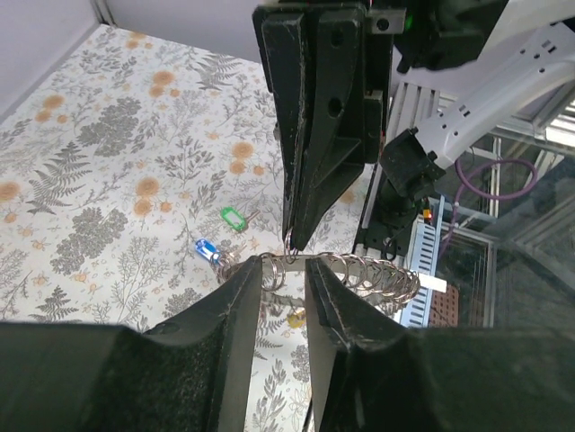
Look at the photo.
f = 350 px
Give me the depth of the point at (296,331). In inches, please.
Depth: 19.7 in.

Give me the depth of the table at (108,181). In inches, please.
Depth: 24.0 in.

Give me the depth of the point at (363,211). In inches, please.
Depth: 23.8 in.

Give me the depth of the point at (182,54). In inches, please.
Depth: 30.7 in.

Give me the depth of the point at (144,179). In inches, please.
Depth: 24.2 in.

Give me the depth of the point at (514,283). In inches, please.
Depth: 42.4 in.

